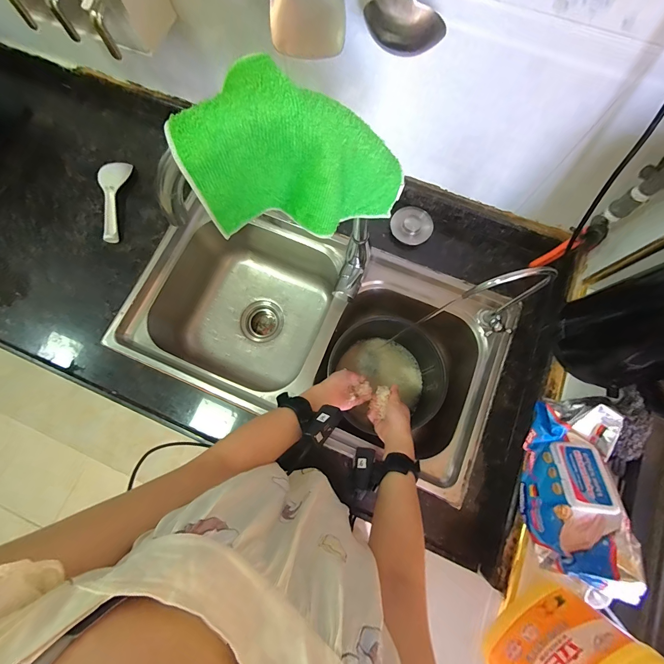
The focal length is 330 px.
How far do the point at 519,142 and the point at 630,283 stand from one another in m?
0.252

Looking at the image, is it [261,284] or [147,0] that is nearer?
[147,0]

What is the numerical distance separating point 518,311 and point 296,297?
0.495 metres

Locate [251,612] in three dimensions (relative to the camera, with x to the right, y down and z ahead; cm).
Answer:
(-5.1, 17.9, 20.7)

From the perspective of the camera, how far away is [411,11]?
345 mm

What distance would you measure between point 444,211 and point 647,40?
33.5 centimetres

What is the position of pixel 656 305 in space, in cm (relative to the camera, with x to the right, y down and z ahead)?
(41.3, -3.4, 41.5)

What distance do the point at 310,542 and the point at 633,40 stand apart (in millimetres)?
593

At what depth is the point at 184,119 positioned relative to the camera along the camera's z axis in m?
0.259

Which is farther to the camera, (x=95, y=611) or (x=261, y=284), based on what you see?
(x=261, y=284)

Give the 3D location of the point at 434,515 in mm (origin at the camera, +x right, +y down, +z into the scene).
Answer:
(173, 308, 548)

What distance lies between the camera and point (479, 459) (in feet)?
1.871

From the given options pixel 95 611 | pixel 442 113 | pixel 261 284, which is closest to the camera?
pixel 95 611

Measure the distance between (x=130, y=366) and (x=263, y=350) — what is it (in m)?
0.282

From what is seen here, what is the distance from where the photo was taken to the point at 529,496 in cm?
49.3

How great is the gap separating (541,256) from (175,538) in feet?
2.357

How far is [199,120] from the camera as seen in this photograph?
0.256m

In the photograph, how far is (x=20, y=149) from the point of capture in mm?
688

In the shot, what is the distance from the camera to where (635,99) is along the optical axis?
0.382 metres

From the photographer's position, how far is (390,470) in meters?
0.475

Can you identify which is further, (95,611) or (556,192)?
(556,192)

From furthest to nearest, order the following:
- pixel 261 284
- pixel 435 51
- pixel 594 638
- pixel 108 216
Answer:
pixel 261 284
pixel 108 216
pixel 435 51
pixel 594 638

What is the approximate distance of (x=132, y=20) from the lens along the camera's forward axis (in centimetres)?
44.8
